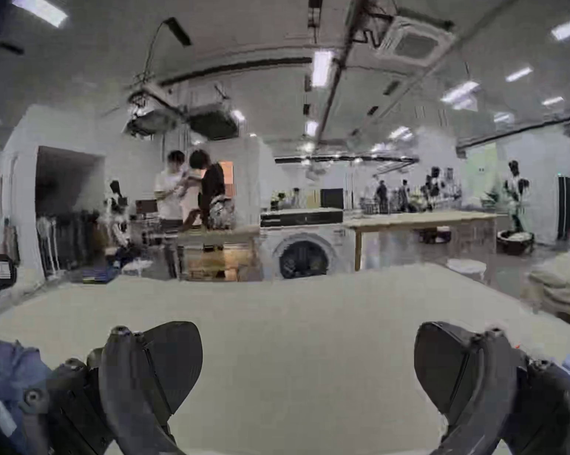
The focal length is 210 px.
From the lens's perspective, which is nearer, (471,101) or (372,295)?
(372,295)

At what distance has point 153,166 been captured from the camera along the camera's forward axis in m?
5.468

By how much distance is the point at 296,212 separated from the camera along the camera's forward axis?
1.440 metres

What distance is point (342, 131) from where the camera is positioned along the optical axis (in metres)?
8.040

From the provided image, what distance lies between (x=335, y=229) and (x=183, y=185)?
72.30 inches

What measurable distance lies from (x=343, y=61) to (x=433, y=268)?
414.9 centimetres

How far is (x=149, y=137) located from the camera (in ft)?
17.816

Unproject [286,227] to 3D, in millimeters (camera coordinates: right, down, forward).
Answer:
(8, -3, 1437)

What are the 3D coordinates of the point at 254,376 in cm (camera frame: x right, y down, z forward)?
(-7.1, 31.3, 36.9)

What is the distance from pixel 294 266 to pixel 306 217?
1.318 ft

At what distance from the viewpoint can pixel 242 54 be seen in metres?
3.337

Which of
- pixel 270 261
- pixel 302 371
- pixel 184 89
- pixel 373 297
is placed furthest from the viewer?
pixel 184 89

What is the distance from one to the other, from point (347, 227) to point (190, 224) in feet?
4.329

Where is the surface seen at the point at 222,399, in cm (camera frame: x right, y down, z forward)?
(-12.9, 32.6, 30.3)

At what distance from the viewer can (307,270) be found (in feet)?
5.168

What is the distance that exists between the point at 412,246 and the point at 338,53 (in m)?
4.368

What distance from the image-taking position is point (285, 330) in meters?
0.547

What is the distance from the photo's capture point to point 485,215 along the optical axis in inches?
55.15

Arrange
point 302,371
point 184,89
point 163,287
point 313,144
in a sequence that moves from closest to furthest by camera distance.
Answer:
1. point 302,371
2. point 163,287
3. point 184,89
4. point 313,144

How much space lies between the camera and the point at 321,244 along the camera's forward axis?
1446 millimetres

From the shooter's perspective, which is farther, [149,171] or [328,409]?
[149,171]

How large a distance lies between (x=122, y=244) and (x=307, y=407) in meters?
4.063
